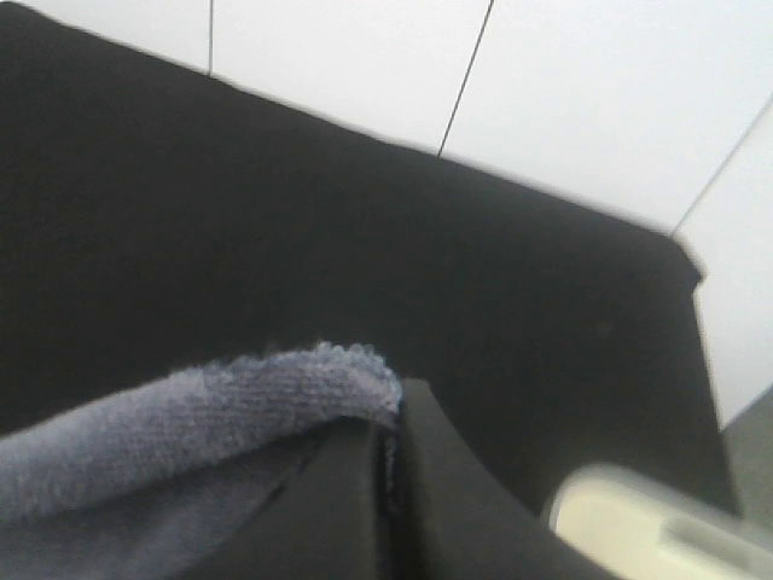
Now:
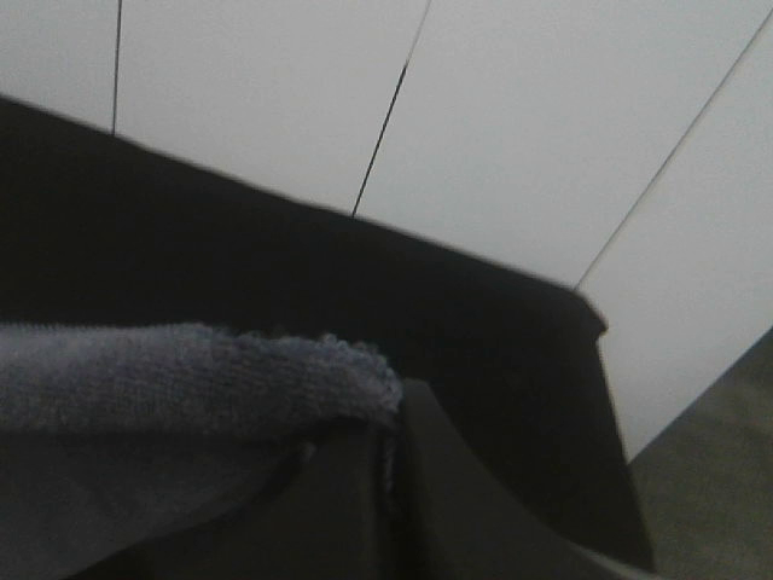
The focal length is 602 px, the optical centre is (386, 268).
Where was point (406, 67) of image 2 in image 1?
out of view
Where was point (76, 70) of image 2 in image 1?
[174, 10]
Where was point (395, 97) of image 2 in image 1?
[487, 22]
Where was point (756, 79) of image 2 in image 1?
out of view
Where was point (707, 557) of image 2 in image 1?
out of view
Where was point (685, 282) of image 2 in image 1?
out of view
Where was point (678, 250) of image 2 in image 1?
out of view
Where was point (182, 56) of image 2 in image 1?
out of view
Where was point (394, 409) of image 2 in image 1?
on the gripper
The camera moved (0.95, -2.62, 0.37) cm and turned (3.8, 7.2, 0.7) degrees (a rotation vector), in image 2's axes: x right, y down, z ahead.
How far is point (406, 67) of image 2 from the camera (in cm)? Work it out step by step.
Same point in image 1: out of view, so can't triangulate
Depth by eye ~ 56.6 cm
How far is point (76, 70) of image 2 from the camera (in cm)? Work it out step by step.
Same point in image 1: (174, 10)
Lens distortion: small
Without the rotation = (174, 10) rotated by (-3.8, -7.2, -0.7) degrees = (88, 47)
Parallax in y = 47 - 70 = -23 px
Pixels from centre = 47 - 268 = -221 px
Depth = (focal length * move down - pixels from centre * move ahead) / parallax = (602 * (-2.62) - (-221) * 0.37) / (-23) = (-1577.24 - (-81.77)) / (-23) = -1495.47 / (-23) = 65.0 cm
